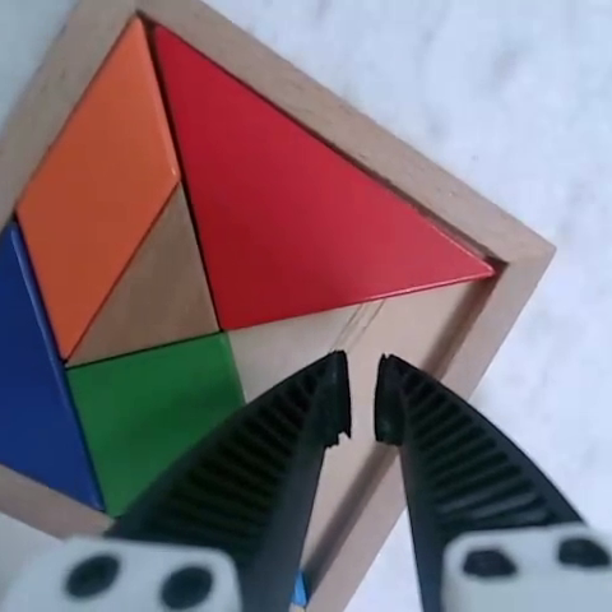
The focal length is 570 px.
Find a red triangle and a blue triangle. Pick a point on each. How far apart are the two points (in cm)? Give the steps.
Red triangle: at (302, 235), depth ≈ 13.5 cm
Blue triangle: at (22, 420), depth ≈ 12.8 cm
Gap across the image ≈ 7.4 cm
Depth gap = 13.5 - 12.8 = 0.7 cm
Total distance = √(gap across the image² + depth gap²) = √(7.4² + 0.7²) = 7.4 cm
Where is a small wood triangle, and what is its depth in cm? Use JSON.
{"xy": [158, 305], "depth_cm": 13.1}
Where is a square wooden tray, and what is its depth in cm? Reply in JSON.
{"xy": [449, 330], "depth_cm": 15.0}
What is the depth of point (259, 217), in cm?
13.3
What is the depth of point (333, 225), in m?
0.14
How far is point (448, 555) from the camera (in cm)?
7.5
